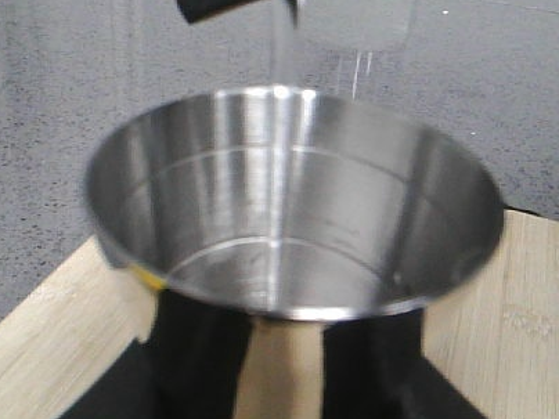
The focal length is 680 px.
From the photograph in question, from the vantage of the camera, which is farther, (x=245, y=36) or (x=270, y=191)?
(x=245, y=36)

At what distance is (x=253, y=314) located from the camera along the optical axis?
60 millimetres

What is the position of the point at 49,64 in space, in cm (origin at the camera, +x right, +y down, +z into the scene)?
(-17.0, -10.7, 49.7)

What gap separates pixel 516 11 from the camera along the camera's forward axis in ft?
2.348

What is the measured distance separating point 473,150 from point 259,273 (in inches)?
14.62

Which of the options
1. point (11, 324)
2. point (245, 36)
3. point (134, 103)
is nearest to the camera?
point (11, 324)

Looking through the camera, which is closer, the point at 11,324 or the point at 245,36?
the point at 11,324

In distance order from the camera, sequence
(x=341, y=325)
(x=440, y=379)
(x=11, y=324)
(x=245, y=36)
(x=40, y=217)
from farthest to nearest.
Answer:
(x=245, y=36)
(x=40, y=217)
(x=11, y=324)
(x=440, y=379)
(x=341, y=325)

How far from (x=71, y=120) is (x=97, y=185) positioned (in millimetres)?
375

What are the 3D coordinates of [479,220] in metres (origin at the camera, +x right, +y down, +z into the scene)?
(0.026, 0.001, 0.089)

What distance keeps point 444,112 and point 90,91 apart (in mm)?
251

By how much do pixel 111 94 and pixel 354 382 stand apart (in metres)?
0.422

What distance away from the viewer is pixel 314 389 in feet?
0.239

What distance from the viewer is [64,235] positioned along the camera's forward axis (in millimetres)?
332

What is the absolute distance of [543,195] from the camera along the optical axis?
40.6cm

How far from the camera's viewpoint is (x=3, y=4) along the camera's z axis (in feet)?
1.932

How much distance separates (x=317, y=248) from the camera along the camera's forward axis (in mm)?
101

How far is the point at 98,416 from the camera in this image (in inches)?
2.95

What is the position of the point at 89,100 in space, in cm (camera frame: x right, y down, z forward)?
(-12.8, -7.4, 45.4)

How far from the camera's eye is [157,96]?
0.470 meters

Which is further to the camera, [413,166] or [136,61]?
[136,61]

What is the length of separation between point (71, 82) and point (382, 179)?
0.422m
